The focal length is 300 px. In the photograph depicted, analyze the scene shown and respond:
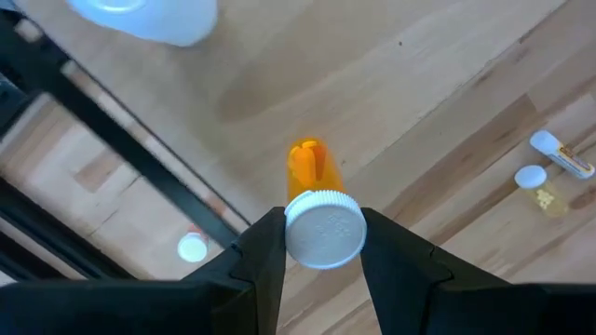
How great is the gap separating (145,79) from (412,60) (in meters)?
0.129

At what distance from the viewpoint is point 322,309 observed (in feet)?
1.243

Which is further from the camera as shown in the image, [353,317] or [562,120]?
[353,317]

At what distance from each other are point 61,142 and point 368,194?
1.044 ft

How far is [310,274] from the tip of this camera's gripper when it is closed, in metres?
0.273

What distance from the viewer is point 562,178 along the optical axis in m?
0.331

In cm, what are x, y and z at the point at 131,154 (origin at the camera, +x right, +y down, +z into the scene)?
(-6.8, -0.6, 12.2)

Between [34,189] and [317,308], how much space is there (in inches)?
13.47

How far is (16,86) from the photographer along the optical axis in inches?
9.97

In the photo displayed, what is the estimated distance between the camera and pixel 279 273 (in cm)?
8.8

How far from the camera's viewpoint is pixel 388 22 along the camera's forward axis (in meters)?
0.140

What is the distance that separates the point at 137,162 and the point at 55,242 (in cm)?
28.4

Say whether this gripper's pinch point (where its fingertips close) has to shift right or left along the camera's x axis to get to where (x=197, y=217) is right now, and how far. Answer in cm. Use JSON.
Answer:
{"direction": "left", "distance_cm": 5.4}

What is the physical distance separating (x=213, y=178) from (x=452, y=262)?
0.125 m

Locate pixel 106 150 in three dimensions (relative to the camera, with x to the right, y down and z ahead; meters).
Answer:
(-0.195, -0.020, 0.302)

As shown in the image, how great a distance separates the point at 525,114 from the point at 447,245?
0.163m

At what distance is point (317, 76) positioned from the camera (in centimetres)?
14.7

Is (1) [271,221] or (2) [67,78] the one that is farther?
(2) [67,78]

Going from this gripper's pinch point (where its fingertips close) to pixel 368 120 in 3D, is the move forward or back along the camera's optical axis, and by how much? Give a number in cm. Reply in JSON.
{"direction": "forward", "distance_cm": 4.5}

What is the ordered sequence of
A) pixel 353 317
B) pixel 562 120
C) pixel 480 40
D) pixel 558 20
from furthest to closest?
pixel 353 317 > pixel 562 120 > pixel 558 20 > pixel 480 40

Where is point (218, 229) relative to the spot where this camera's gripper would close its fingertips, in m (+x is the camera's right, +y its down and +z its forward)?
(-0.046, 0.007, 0.023)

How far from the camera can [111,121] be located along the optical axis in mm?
118

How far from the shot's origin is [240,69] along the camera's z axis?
144 mm

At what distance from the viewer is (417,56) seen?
0.145 metres

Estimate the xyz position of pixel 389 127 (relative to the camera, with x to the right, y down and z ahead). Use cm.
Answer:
(4.7, -2.2, 15.6)

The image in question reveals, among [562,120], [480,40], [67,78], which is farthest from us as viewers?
[562,120]
